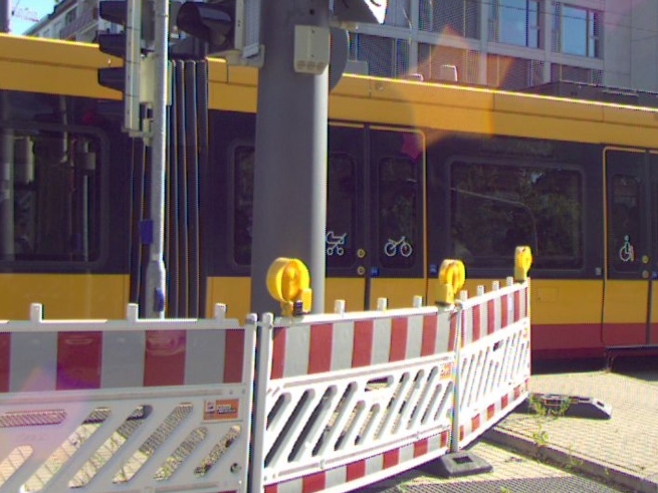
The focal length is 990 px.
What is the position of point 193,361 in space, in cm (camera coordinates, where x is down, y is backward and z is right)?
(52, -462, -64)

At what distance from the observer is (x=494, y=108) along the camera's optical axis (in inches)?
454

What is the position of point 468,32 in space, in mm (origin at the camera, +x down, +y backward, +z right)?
(-10043, -48529, 6784)

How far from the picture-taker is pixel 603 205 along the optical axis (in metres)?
12.8

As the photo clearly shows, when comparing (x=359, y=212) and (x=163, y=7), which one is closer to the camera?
(x=163, y=7)

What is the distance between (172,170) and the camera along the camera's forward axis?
1128cm

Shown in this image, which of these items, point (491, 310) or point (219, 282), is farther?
point (219, 282)

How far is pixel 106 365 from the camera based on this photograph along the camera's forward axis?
14.4 ft

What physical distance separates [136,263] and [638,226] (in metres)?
6.56

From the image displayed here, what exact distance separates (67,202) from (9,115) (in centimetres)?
93

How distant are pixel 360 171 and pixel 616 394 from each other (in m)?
3.46

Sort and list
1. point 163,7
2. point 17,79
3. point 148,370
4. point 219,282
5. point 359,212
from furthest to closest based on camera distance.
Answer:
1. point 359,212
2. point 219,282
3. point 17,79
4. point 163,7
5. point 148,370

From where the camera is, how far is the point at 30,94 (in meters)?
8.93

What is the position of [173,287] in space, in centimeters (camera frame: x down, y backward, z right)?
(38, -958, -152)

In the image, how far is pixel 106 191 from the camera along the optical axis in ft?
30.9

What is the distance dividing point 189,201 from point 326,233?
1523 mm

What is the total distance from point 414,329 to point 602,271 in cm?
651

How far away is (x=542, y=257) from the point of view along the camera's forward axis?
38.4 ft

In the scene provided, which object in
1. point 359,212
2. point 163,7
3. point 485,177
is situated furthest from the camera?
point 485,177

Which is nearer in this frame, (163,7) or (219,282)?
(163,7)

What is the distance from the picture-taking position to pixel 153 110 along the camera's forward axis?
8.17 metres

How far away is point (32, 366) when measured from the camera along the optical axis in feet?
13.8

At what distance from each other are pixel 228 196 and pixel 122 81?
2077 millimetres
